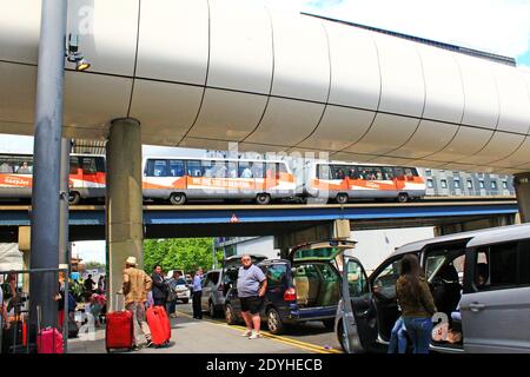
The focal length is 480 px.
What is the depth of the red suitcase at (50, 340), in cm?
486.3
